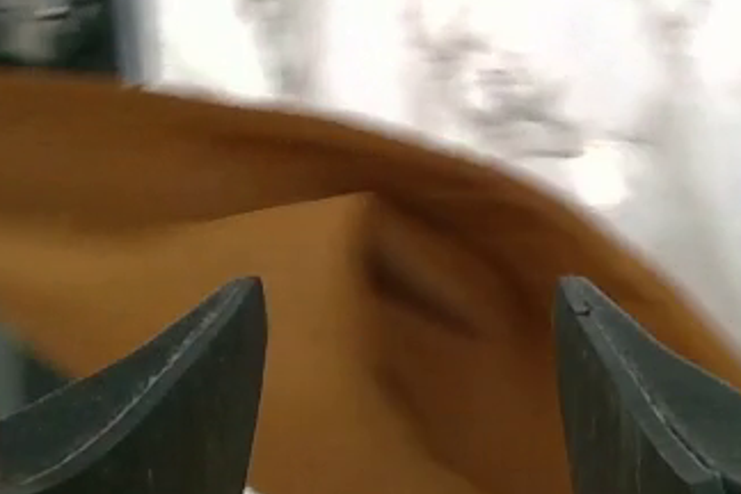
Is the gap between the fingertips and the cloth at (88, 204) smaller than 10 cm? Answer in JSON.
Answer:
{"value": true}
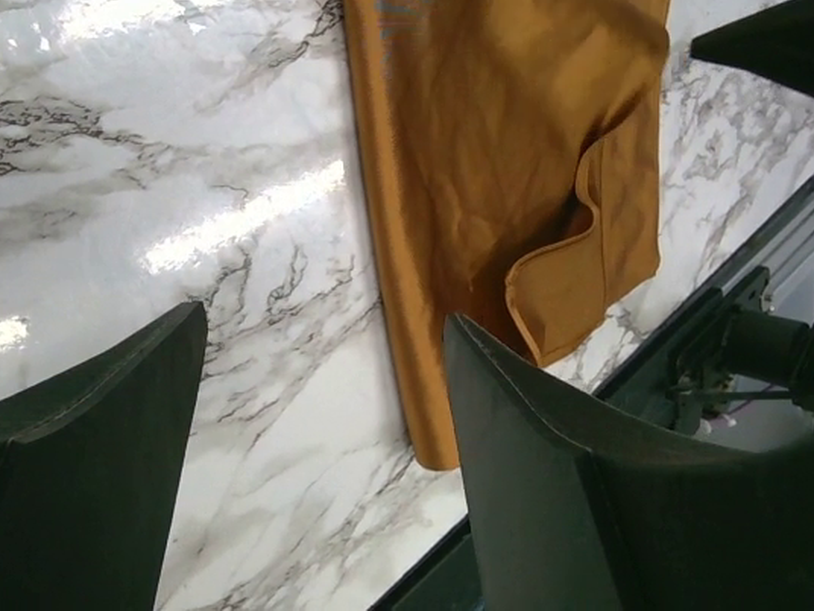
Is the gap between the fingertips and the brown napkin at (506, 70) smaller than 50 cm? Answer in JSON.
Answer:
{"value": true}
